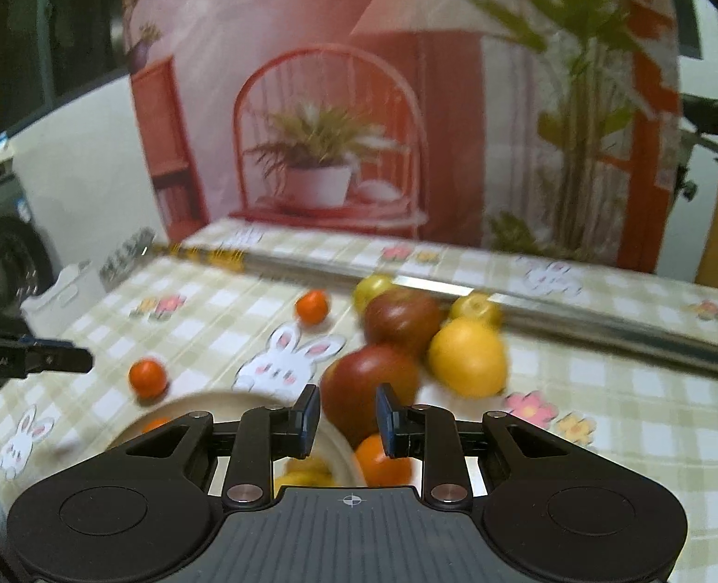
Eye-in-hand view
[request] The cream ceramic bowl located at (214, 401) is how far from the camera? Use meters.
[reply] It's about 0.234 meters away.
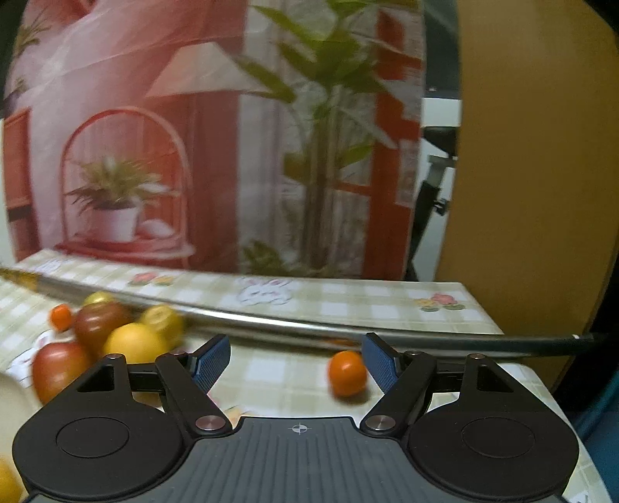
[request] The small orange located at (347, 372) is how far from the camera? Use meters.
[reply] It's about 0.222 meters away.
